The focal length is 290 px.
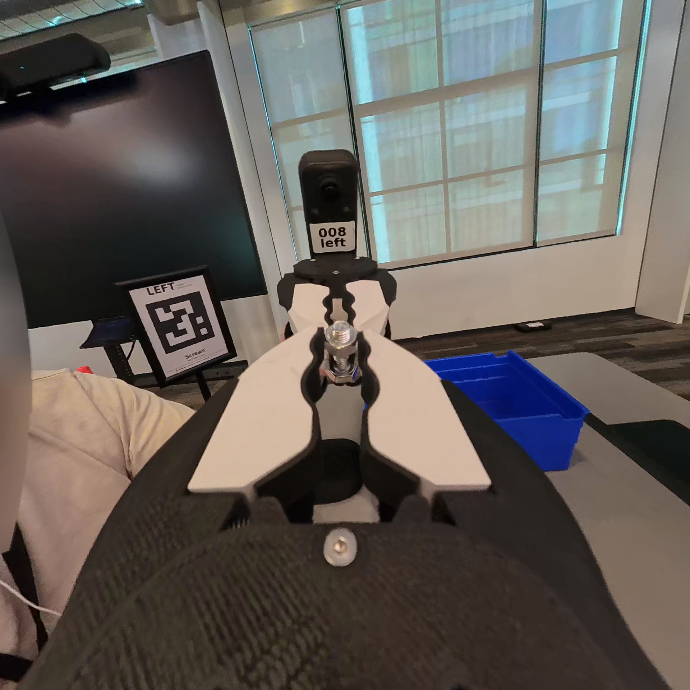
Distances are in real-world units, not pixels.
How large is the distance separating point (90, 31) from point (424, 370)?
3.817 meters

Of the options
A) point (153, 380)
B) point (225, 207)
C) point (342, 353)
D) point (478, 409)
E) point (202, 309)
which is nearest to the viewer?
point (478, 409)

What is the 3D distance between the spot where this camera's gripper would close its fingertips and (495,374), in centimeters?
51.7

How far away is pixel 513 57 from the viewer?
90.38 inches

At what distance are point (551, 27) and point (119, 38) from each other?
11.062ft

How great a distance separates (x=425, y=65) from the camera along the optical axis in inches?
92.29

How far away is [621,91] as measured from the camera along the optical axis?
7.631 feet

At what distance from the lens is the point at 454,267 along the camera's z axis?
2.779 meters

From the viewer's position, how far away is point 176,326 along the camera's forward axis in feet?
2.809

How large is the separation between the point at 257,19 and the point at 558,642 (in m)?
3.463

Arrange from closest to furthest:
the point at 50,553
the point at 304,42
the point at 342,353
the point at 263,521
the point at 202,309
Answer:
the point at 263,521
the point at 342,353
the point at 50,553
the point at 202,309
the point at 304,42

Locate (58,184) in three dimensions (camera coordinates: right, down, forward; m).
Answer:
(-1.310, -0.732, 1.323)

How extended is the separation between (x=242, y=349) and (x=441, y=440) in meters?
3.080

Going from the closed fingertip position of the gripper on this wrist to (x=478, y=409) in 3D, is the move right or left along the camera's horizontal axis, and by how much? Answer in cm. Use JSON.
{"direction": "right", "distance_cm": 4.1}

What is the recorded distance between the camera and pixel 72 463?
1.073 feet

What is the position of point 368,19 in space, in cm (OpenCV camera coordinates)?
(18.4, -254.3, 226.5)

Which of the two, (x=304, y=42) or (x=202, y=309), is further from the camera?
(x=304, y=42)

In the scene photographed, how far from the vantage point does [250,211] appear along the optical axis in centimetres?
235.1

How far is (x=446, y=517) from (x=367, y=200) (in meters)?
2.986

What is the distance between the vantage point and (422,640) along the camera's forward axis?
0.040 metres

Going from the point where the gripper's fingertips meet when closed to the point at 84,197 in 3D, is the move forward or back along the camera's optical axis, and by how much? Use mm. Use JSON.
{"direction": "forward", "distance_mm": 1189}

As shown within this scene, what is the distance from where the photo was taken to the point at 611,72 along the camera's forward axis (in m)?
2.292

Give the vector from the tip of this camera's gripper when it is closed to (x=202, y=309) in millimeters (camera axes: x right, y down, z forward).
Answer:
(-443, -105, 755)

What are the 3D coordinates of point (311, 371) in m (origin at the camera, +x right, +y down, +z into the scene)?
(-0.012, 0.009, 0.100)

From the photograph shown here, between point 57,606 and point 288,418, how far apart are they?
41.2 cm

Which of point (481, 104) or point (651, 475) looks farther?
point (481, 104)
